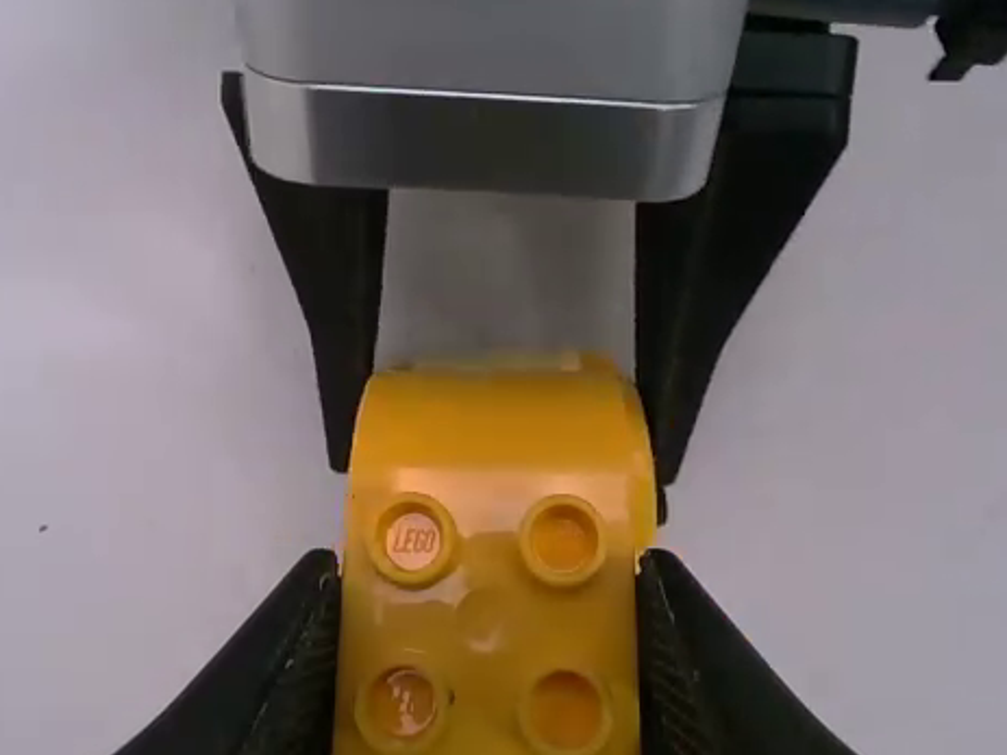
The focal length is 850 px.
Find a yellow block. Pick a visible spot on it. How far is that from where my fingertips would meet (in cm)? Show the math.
Where the fingertips would meet: at (479, 601), depth: about 9.5 cm
Yellow block: at (490, 636), depth: about 8.6 cm
Forward = object depth - fingertip depth = 8.6 - 9.5 = -0.9 cm
Right of the fingertips: about 0.1 cm
Down from the fingertips: about 0.0 cm
Distance = sqrt(forward^2 + right^2 + down^2) = sqrt((-0.9)^2 + 0.1^2 + 0.0^2) = 0.9 cm
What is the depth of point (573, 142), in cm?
8.7
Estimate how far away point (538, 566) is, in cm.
8.7
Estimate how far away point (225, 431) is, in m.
0.19
